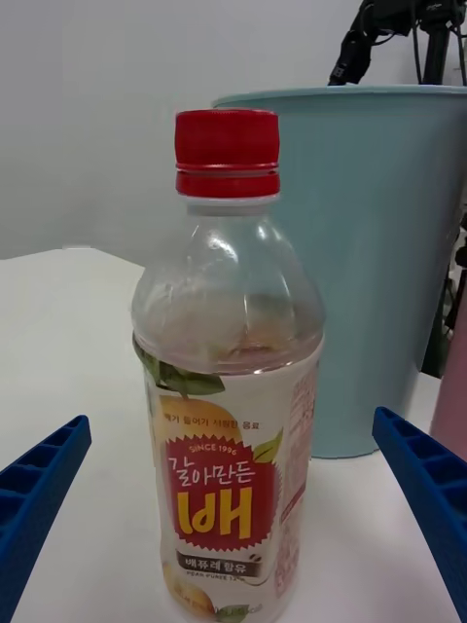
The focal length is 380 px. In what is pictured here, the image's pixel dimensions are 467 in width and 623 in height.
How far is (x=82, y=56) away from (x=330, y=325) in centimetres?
132.9

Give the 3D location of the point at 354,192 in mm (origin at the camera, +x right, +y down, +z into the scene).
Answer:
(60, -59, 183)

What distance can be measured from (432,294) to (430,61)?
62.7cm

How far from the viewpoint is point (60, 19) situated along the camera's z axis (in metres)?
1.088

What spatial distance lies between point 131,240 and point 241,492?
1435 millimetres

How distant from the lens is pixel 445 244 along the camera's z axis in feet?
0.692

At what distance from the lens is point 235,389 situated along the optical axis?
0.111 metres

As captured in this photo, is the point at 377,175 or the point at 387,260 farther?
the point at 387,260

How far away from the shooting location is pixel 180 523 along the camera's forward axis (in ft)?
0.465

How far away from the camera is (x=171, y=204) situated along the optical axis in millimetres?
1551

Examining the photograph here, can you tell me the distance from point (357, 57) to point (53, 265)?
0.694 m

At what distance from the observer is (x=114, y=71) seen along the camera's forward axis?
123.2 centimetres

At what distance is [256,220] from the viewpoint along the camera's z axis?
114 mm

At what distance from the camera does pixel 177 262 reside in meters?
0.112

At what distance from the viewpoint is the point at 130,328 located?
0.442 metres

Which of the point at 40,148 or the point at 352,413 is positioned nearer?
the point at 352,413

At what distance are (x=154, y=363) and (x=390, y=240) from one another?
5.54 inches

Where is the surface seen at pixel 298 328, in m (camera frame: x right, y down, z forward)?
(0.021, 0.004, 0.117)

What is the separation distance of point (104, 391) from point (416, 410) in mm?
262

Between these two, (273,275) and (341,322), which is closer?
(273,275)

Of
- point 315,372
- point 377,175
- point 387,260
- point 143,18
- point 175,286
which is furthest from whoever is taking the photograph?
point 143,18

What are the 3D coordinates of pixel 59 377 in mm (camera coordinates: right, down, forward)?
(-158, 58, 354)

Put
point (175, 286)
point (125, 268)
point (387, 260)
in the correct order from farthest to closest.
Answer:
point (125, 268)
point (387, 260)
point (175, 286)
